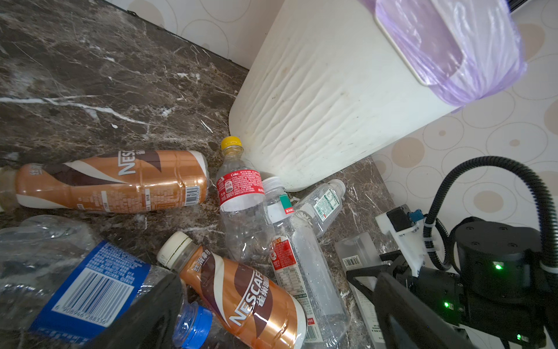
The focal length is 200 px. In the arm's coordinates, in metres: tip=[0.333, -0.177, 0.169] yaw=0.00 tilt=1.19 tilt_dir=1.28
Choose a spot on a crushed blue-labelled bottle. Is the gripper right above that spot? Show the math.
Crushed blue-labelled bottle: at (75, 281)
Spot straight below the gripper: (190, 306)
Gap right in the picture: about -0.082 m
Gap up in the picture: about 0.009 m
Picture right, in the arm's axes = (cos(yaw), sin(yaw)) = (cos(0.00), sin(0.00)) = (1.000, 0.000)
Picture up, in the arm's axes = (-sin(yaw), cos(yaw)) = (0.000, 1.000)
Move = gap right * picture right + gap up * picture up = -0.082 * (1.000, 0.000) + 0.009 * (0.000, 1.000) = (-0.082, 0.009) m
New position = tip + move = (0.333, -0.177) + (-0.082, 0.009) = (0.251, -0.168) m
Distance to move = sqrt((-0.082)^2 + 0.009^2) = 0.082 m
Lined up (within 0.02 m)? 0.082 >= 0.02, so no
